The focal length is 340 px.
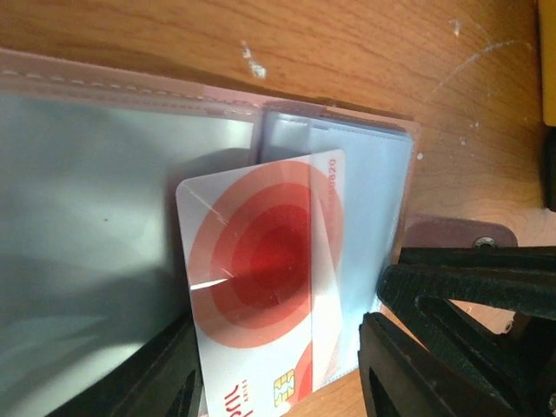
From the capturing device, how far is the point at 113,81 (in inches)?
2.73

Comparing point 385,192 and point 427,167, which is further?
point 427,167

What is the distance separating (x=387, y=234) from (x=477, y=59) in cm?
10.2

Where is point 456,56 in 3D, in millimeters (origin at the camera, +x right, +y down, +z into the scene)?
(81, -68, 149)

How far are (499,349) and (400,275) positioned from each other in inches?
2.14

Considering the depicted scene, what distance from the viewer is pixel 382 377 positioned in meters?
0.08

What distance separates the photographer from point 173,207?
8.5 cm

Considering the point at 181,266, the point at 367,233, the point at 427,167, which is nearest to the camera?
the point at 181,266

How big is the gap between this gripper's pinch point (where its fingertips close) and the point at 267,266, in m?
0.02

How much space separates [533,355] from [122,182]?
16.3 cm

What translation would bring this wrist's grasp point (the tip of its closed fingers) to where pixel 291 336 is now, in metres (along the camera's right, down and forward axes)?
(0.004, 0.006, 0.014)

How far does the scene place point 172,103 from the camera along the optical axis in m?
0.08

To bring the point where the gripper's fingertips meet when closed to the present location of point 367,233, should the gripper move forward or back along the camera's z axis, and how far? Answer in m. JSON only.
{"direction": "forward", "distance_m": 0.029}

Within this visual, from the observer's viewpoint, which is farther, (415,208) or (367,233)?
(415,208)

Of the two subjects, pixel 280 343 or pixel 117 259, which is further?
pixel 280 343

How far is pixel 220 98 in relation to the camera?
8.5 cm

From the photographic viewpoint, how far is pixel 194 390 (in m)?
0.09

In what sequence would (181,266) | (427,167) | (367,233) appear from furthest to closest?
(427,167)
(367,233)
(181,266)

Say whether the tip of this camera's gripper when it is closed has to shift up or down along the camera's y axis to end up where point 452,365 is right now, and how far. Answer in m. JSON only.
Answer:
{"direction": "down", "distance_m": 0.021}

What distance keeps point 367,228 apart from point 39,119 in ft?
0.33

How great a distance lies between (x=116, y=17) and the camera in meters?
0.07

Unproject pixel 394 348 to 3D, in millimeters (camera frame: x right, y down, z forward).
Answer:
(25, 29, 71)

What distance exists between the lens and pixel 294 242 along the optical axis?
99 millimetres

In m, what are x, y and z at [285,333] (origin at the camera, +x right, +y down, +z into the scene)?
(0.003, 0.039, 0.107)

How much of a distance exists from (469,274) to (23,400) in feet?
0.43

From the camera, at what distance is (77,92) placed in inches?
2.60

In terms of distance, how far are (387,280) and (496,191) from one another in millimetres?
144
